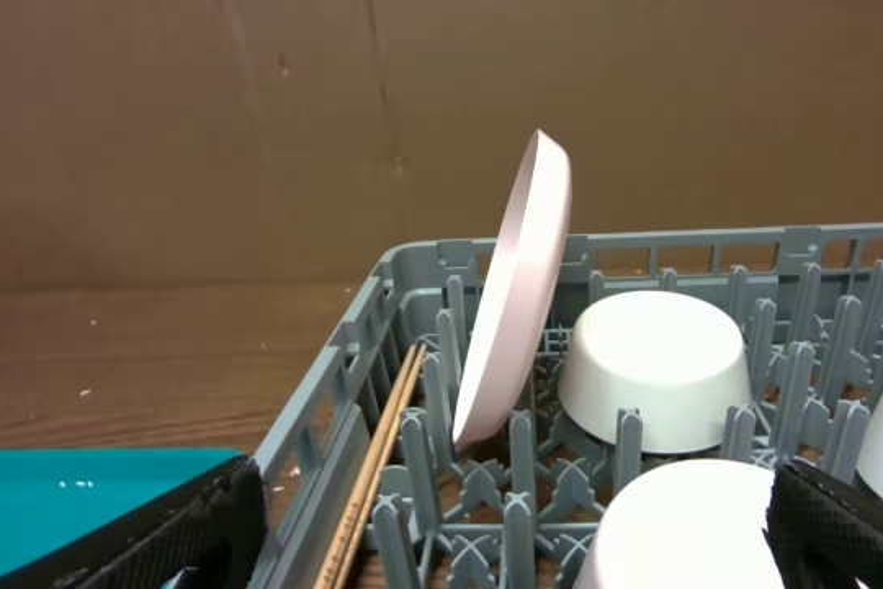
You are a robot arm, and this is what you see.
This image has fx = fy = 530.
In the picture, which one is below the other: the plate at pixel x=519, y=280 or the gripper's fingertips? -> The gripper's fingertips
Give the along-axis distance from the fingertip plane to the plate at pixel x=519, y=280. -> Around 136 mm
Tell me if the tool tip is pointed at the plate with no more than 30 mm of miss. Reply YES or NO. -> YES
